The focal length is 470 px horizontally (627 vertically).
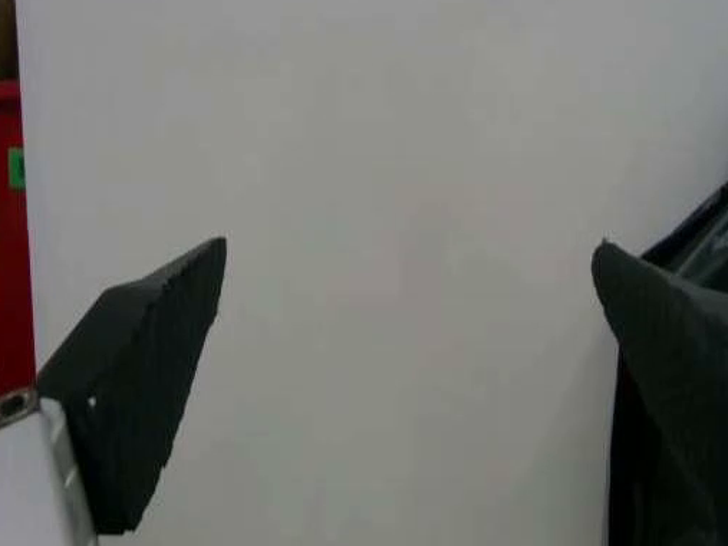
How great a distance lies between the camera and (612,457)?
0.49m

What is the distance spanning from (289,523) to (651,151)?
450 millimetres

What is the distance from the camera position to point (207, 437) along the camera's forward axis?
1.530ft

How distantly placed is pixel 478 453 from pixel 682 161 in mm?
292

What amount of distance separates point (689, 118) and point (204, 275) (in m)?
0.49

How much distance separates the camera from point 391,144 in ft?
1.46

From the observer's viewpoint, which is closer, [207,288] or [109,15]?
[207,288]

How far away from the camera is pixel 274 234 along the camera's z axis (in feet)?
1.48

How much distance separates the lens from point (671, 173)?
1.461 feet

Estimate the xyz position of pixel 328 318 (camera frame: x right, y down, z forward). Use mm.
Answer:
(-35, 33, 461)

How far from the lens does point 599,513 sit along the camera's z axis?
0.49 metres

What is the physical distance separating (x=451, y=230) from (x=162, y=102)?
29.1 centimetres

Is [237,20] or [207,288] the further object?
[237,20]

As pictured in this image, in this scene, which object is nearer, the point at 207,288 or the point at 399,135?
the point at 207,288

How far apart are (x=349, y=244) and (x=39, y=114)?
1.033ft

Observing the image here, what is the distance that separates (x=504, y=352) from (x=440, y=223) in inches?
4.69

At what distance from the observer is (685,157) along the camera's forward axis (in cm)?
44.3

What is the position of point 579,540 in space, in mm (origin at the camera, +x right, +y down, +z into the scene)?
(229, 213, 498)

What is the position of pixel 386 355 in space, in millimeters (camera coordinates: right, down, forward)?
(23, 61, 469)

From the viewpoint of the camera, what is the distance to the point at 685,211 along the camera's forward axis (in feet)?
1.48

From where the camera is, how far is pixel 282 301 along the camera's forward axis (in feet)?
1.50
